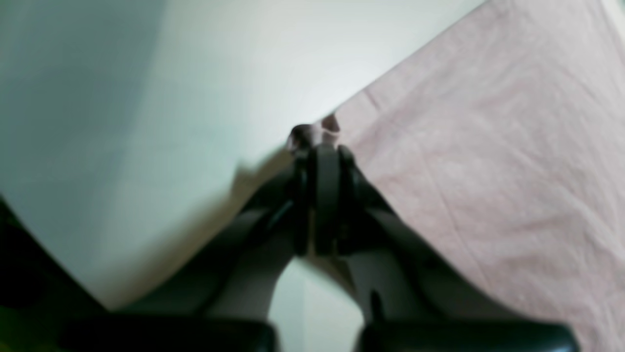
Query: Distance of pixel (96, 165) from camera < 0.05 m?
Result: No
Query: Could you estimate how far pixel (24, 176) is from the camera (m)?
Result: I'd say 0.112 m.
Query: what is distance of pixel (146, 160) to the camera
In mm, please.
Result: It's about 128 mm away.
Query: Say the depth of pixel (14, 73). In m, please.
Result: Depth: 0.112 m.
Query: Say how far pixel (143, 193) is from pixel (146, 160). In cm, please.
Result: ~1.6 cm
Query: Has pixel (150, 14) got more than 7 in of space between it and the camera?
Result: No
